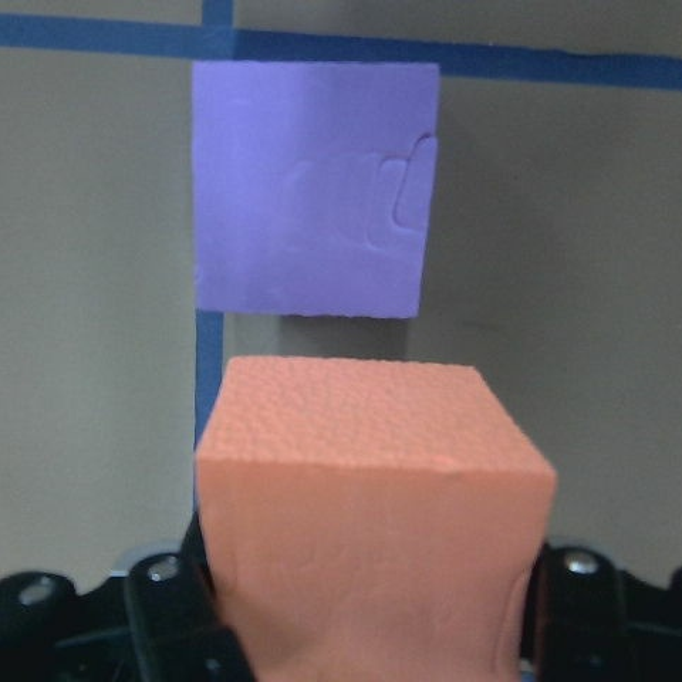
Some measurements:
Measured across, the purple block at (316, 183) comes to 5.9 cm.
The camera is separated from the orange block at (372, 517) by 10.6 cm.
